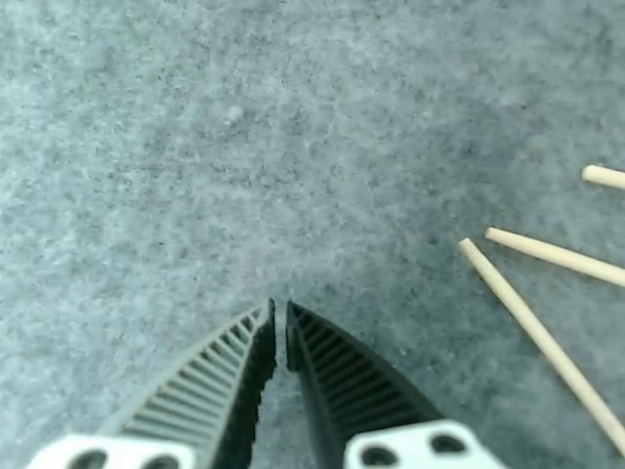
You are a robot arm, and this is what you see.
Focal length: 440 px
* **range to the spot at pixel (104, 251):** 12.8 centimetres.
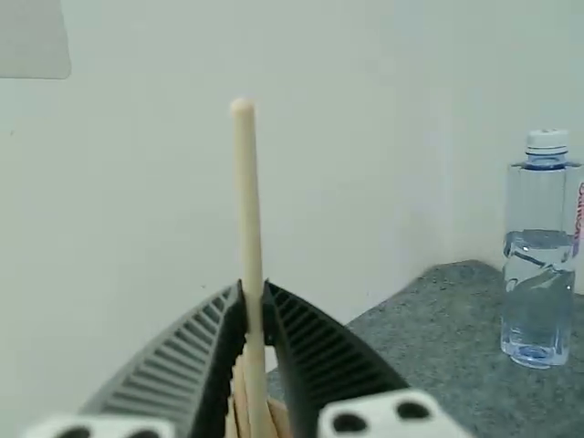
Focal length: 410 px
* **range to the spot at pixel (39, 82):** 27.2 centimetres.
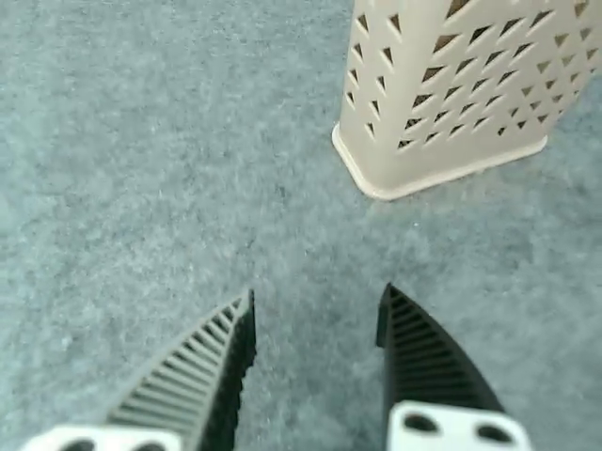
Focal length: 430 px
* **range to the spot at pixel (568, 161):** 24.9 centimetres.
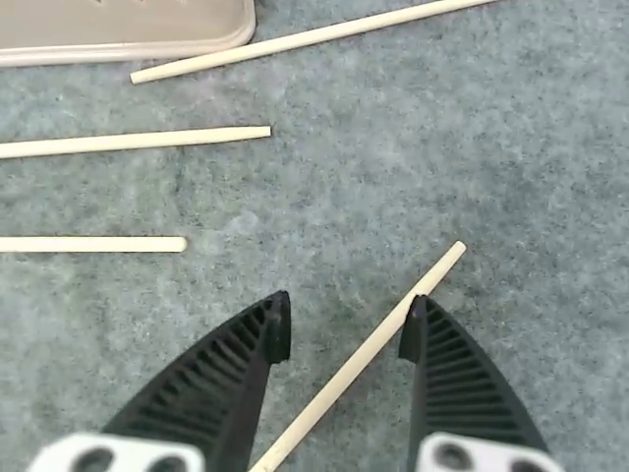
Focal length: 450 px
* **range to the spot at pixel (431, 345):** 10.7 centimetres.
